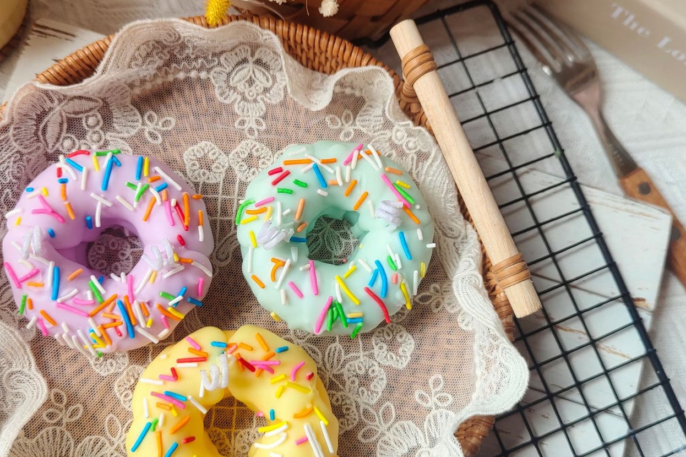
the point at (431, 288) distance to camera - 42.7 centimeters
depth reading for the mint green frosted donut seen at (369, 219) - 41.2 centimeters
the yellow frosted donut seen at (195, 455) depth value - 39.8 centimeters
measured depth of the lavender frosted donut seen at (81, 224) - 41.1 centimeters
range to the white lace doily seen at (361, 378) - 42.4 centimeters
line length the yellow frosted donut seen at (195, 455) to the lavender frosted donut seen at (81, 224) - 10.1 centimeters
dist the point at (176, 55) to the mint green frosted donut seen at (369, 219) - 10.7 centimeters
